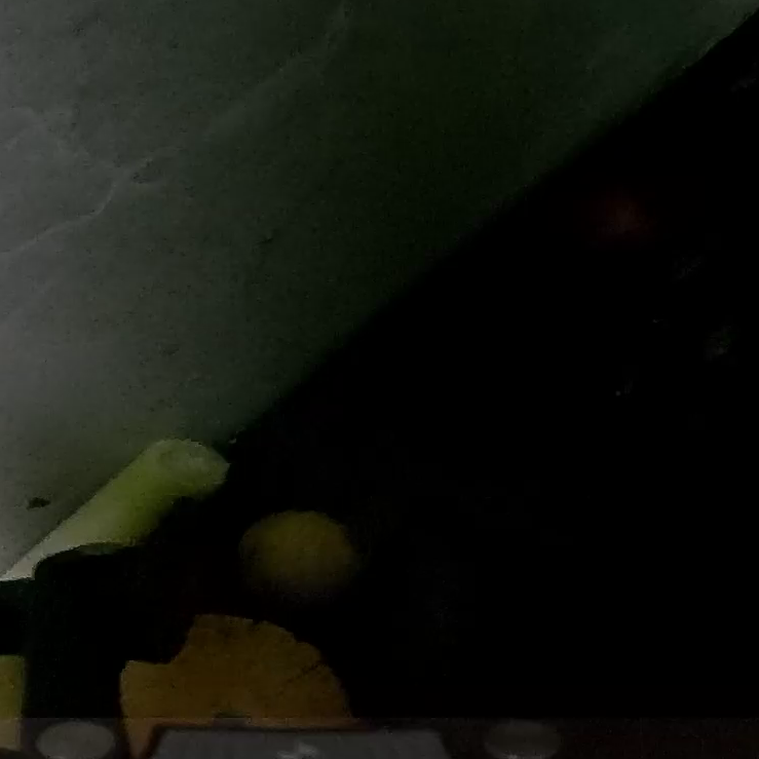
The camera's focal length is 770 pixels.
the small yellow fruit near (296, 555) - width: 2.5 cm
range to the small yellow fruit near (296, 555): 15.4 cm
